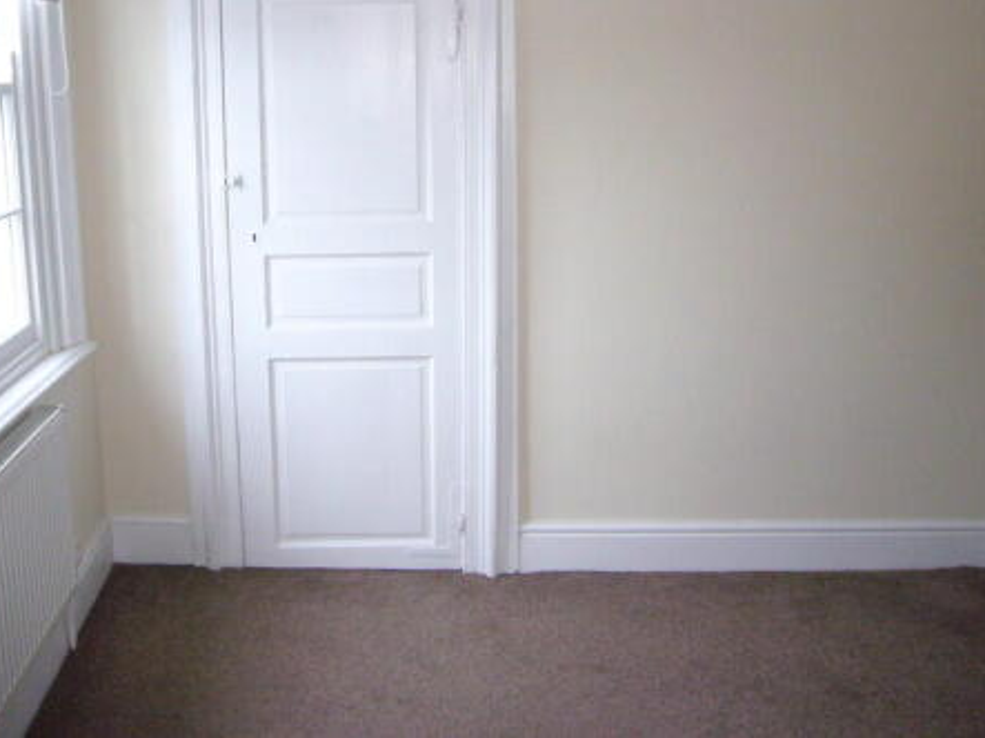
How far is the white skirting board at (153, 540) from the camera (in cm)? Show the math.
Opposite edges: (112, 540), (195, 542)
True span ≈ 27.1 cm
Span in pixels = √((195 - 112)² + (542 - 540)²) = 83 px
Focal length ≈ 1050 px
Distance from the camera = focal length · true span / span in pixels = 1050 · 27.1 / 83 = 342.8 cm
